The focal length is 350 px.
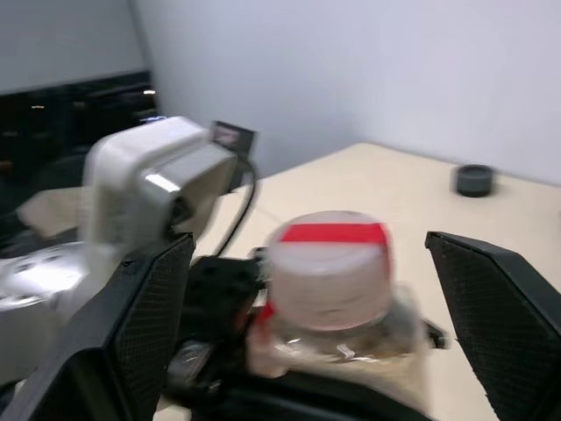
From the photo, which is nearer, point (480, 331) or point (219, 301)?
point (480, 331)

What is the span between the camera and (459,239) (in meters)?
0.088

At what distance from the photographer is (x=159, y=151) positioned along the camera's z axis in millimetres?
116

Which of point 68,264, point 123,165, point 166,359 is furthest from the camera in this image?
point 68,264

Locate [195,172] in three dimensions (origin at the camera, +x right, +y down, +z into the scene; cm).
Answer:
(-2.8, -1.3, 11.9)

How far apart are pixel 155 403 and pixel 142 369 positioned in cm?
1.3

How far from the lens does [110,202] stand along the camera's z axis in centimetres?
11.7

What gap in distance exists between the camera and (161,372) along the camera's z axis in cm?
7.6

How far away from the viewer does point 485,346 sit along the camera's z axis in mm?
73

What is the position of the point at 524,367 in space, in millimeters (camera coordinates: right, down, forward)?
(45, 29, 62)

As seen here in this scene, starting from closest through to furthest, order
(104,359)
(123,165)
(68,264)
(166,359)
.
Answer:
(104,359) → (166,359) → (123,165) → (68,264)

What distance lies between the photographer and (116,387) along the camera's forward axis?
0.193 feet

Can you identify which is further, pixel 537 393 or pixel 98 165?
pixel 98 165

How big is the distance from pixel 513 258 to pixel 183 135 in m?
0.108

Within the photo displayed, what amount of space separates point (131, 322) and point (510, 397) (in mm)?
74

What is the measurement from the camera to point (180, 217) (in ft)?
0.389

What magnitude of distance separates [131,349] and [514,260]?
3.19 inches

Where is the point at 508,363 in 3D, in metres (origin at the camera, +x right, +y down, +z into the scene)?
(0.045, 0.030, 0.066)

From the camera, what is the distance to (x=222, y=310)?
0.407ft

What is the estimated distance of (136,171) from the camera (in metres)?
0.110

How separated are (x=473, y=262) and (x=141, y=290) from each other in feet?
0.240

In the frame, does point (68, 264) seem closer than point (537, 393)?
No
